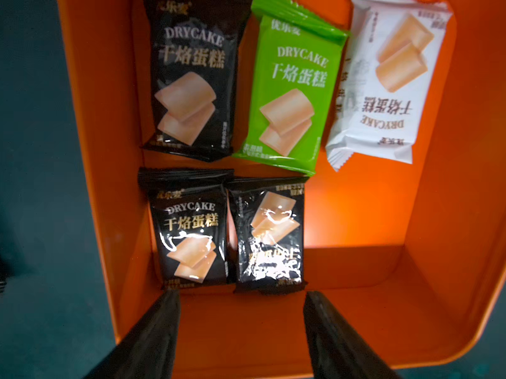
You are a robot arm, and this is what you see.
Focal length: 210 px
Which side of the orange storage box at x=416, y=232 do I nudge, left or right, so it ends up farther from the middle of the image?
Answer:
Left
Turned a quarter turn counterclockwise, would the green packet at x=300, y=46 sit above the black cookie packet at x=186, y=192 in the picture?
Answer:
Yes
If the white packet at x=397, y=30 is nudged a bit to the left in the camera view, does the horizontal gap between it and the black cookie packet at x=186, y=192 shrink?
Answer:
Yes
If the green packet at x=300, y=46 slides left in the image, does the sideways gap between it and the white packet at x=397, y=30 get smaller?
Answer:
No
